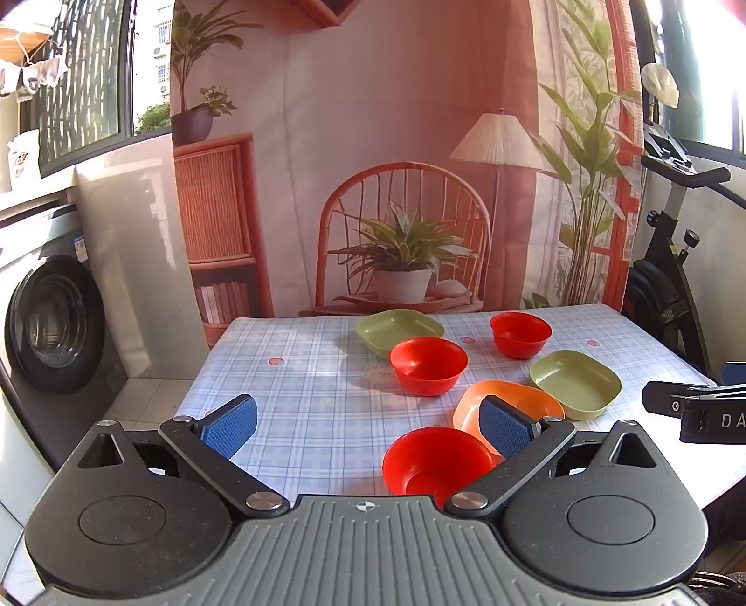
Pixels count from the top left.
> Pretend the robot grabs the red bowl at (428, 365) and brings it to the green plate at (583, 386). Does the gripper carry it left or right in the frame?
right
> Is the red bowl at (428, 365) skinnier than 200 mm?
yes
